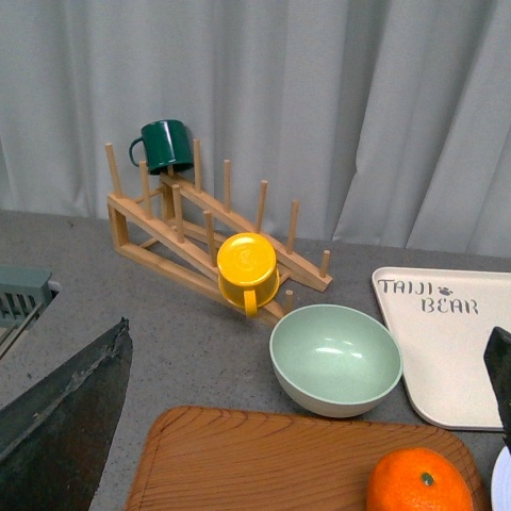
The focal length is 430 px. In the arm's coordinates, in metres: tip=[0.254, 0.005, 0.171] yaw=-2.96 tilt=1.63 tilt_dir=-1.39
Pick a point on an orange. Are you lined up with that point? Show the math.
Orange: at (413, 478)
Going straight down, the gripper lands: below the image
Gap right in the image ≈ 0.103 m
Gap up in the image ≈ 0.118 m
Image right, in the arm's axes = (cos(yaw), sin(yaw)) = (cos(-2.96), sin(-2.96)) = (-0.984, -0.181)
Image up, in the arm's axes = (-sin(yaw), cos(yaw)) = (0.181, -0.984)
Move = gap right × image right + gap up × image up = 0.103 × (-0.984, -0.181) + 0.118 × (0.181, -0.984) = (-0.080, -0.135) m
Target = tip + move = (0.254, 0.005) + (-0.080, -0.135) = (0.174, -0.130) m
Length of the move = √((-0.080)² + (-0.135)²) = 0.157 m
Lined up (within 0.02 m)? 0.157 ≥ 0.02, so no
